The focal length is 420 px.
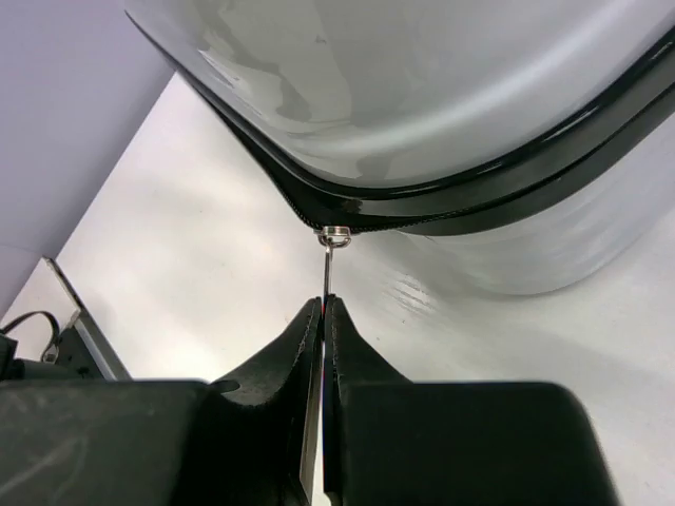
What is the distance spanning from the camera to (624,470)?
16.2 cm

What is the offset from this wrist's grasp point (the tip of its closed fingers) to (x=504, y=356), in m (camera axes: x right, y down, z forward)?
(0.085, 0.029, 0.056)

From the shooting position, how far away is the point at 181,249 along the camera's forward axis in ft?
1.34

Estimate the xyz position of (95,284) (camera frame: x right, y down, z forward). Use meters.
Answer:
(-0.290, 0.028, 0.479)

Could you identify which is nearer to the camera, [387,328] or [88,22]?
[387,328]

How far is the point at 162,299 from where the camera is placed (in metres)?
0.39

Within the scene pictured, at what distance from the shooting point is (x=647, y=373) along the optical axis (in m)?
0.17

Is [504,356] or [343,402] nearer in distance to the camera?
[343,402]

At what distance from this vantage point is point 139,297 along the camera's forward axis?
41.6cm

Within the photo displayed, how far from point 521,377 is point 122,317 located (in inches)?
15.03

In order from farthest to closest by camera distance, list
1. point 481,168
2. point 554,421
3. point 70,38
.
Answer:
point 70,38 → point 481,168 → point 554,421

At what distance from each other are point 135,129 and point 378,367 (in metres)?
0.65

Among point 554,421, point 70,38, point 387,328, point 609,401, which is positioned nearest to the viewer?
point 554,421

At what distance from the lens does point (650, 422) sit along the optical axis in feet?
0.54

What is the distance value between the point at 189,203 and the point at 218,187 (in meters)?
0.04

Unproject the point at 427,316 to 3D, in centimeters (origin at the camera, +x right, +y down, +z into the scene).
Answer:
(4.8, 3.2, 23.7)

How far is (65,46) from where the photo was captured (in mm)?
522

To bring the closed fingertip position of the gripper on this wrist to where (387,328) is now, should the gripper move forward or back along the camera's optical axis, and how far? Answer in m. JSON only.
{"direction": "forward", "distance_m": 0.100}

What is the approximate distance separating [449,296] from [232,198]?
24.3cm

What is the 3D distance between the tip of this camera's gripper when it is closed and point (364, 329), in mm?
113

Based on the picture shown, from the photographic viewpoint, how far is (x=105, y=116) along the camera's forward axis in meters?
0.58

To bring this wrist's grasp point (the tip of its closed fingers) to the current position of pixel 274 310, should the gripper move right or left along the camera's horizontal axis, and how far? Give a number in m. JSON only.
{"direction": "left", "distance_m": 0.045}

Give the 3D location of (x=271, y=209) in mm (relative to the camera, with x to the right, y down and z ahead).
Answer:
(-61, -43, 355)

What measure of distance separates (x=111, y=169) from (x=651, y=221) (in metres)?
0.65

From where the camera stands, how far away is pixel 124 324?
0.41m

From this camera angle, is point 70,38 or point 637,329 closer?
point 637,329

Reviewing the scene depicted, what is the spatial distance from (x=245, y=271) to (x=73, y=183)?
405 mm
